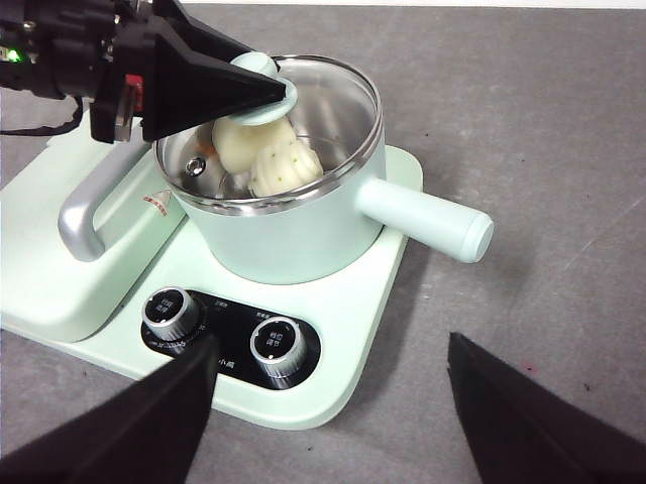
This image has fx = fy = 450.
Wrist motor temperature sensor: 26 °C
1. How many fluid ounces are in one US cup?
8 fluid ounces
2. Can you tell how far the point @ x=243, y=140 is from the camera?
approx. 34.7 cm
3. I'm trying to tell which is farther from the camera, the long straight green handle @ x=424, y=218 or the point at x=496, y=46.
the point at x=496, y=46
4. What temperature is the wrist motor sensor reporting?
The wrist motor sensor reads 26 °C.
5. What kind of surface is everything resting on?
A plain dark grey surface
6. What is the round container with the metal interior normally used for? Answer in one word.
Cooking
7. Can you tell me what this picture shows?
A black gripper holds a small pale green object over an open pot with bun-like items inside, on a mint-green appliance with two knobs.
